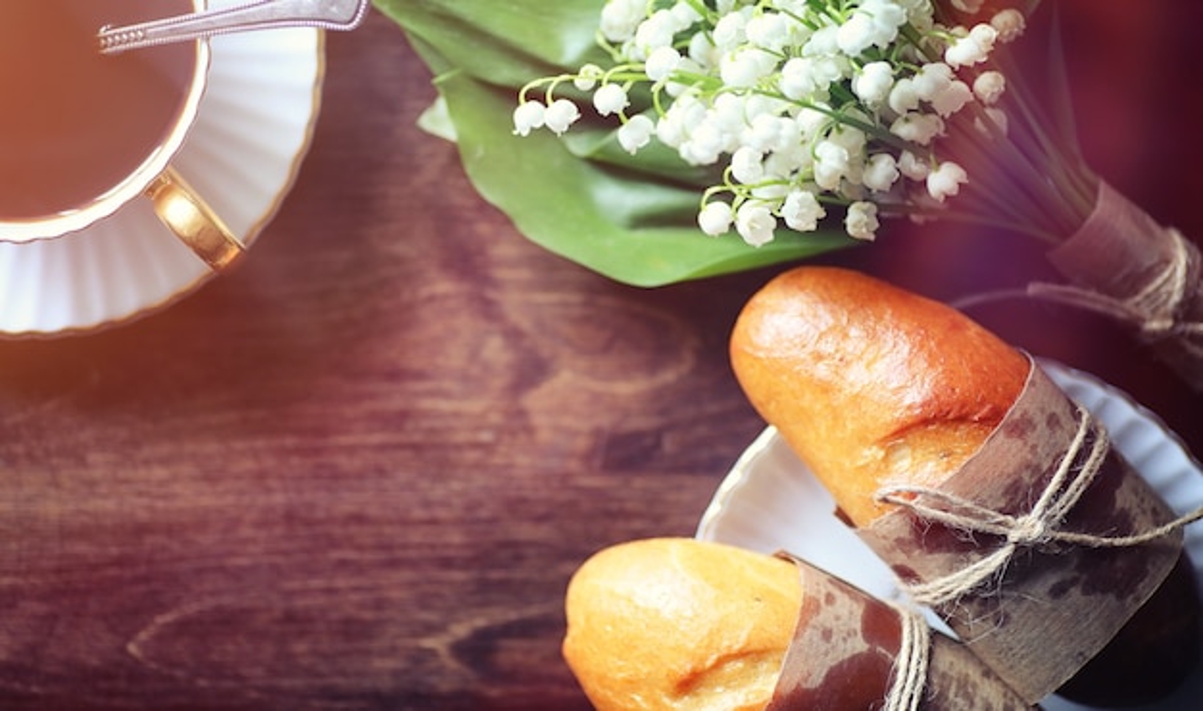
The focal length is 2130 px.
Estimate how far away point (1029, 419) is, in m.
0.52
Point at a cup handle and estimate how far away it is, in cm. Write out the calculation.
Pixel: (193, 220)
Edges: (154, 179), (233, 262)
Size in pixels = sqrt((233 - 154)**2 + (262 - 179)**2) = 115 px
Physical size ~ 2.8 cm
Depth = focal length * physical size / size in pixels = 2130 * 2.8 / 115 = 51.9 cm
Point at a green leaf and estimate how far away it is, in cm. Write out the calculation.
Pixel: (594, 202)
Edges: (437, 83), (844, 245)
Size in pixels = sqrt((844 - 437)**2 + (245 - 83)**2) = 438 px
Physical size ~ 11.7 cm
Depth = focal length * physical size / size in pixels = 2130 * 11.7 / 438 = 56.9 cm
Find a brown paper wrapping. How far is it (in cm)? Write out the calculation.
Pixel: (1050, 577)
Edges: (1038, 369), (1038, 700)
Size in pixels = 700 - 369 = 331 px
Physical size ~ 8.2 cm
Depth = focal length * physical size / size in pixels = 2130 * 8.2 / 331 = 52.8 cm
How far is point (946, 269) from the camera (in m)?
0.59
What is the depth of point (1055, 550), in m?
0.52
